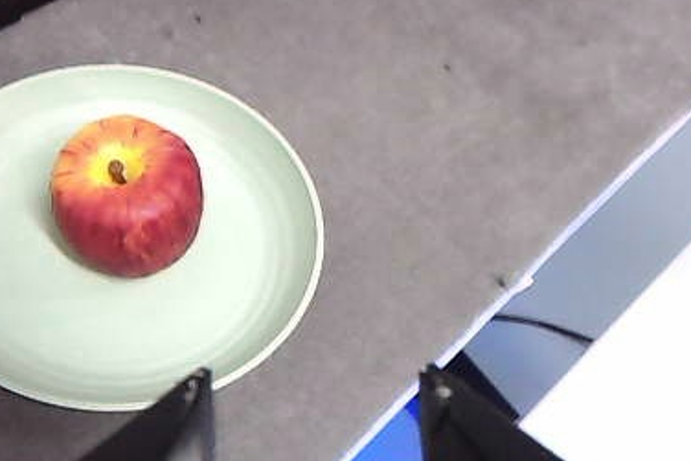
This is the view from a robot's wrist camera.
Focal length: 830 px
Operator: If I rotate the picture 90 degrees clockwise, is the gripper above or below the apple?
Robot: below
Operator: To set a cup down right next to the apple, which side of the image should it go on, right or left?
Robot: left
